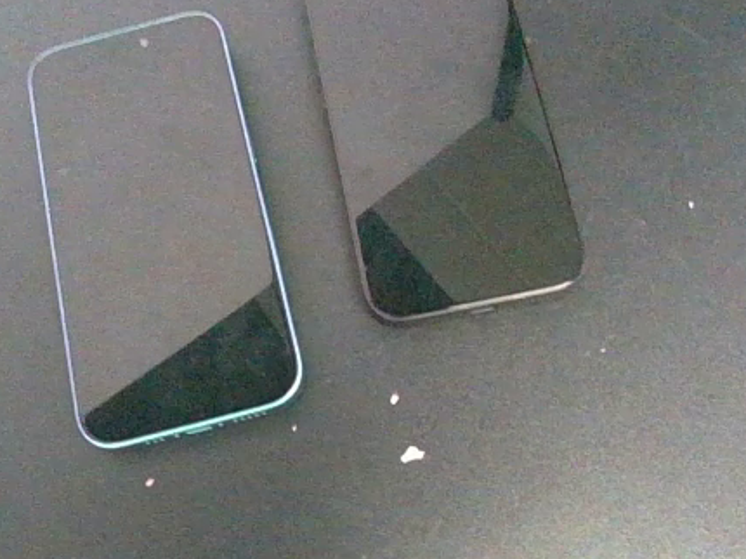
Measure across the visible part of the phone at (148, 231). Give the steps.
Real span ≈ 7.1 cm
Endpoints: (53, 253), (264, 206)
Apparent span = √((264 − 53)² + (253 − 206)²) = 216 px
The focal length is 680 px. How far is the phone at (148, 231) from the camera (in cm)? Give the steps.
Distance = focal length × real span / apparent span = 680 × 7.1 / 216 = 22.4 cm
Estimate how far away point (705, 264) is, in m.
0.214
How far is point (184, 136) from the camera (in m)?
0.235
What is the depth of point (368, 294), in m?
0.214
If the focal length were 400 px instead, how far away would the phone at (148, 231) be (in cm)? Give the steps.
Distance = focal length × real span / apparent span = 400 × 7.1 / 216 = 13.1 cm
